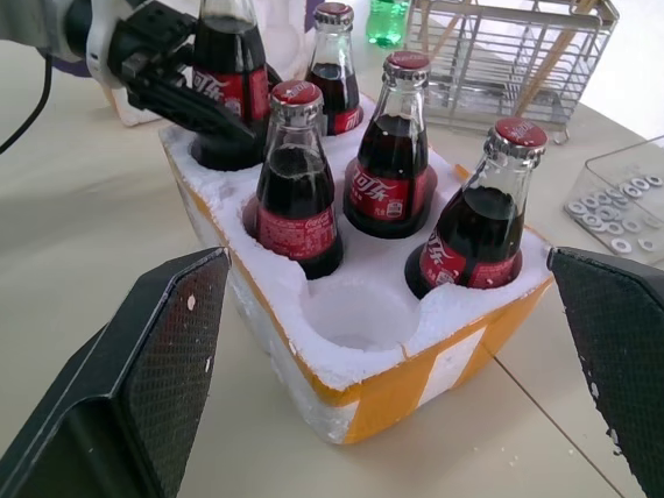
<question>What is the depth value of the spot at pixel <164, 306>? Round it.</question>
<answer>That's 7 centimetres.</answer>
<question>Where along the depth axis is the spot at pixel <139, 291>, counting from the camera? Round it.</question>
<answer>Maybe 7 centimetres.</answer>
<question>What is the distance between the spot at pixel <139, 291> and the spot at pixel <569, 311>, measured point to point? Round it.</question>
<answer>Estimated: 8 centimetres.</answer>
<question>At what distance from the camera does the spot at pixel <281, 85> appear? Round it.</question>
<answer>Looks like 24 centimetres.</answer>
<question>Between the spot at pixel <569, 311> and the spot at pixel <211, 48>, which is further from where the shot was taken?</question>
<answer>I'd go with the spot at pixel <211, 48>.</answer>
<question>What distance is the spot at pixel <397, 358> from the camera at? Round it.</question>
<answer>Close to 23 centimetres.</answer>
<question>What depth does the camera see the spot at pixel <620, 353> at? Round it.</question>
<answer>Roughly 8 centimetres.</answer>
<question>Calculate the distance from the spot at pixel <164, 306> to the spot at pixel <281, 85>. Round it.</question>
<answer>About 20 centimetres, straight-line.</answer>
